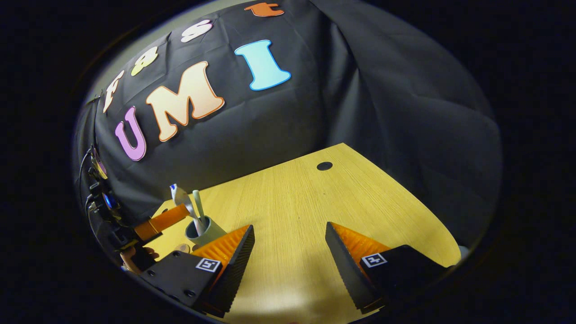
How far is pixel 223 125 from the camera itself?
20.23 inches

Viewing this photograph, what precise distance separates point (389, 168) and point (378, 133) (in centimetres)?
20.5

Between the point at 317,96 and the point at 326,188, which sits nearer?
the point at 326,188

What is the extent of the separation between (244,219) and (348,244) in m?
0.30

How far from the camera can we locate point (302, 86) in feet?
1.60

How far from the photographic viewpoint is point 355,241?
96 mm

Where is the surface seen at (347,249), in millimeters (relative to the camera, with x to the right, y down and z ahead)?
(45, 73, 87)

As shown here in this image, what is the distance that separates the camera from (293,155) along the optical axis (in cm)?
60.4

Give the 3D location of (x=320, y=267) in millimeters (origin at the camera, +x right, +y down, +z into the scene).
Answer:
(51, 179, 169)

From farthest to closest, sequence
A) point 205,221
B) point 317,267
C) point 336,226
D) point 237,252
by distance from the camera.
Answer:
1. point 205,221
2. point 317,267
3. point 336,226
4. point 237,252

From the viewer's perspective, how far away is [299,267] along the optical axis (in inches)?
7.04

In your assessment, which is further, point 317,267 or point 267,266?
point 267,266

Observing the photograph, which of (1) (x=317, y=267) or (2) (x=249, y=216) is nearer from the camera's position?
(1) (x=317, y=267)

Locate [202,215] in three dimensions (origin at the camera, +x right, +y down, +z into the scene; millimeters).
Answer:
(-166, 110, 229)

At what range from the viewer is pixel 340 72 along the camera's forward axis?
46.8 cm

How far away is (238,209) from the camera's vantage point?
1.248 feet

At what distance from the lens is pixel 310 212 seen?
295mm

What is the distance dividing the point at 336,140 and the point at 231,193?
0.50 meters

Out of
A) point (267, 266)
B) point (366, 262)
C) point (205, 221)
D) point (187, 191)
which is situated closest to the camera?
point (366, 262)

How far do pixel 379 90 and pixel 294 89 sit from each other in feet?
1.18

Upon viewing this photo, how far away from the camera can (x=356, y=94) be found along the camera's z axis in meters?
0.51

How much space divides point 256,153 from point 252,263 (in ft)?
1.52

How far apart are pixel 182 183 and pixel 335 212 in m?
0.71
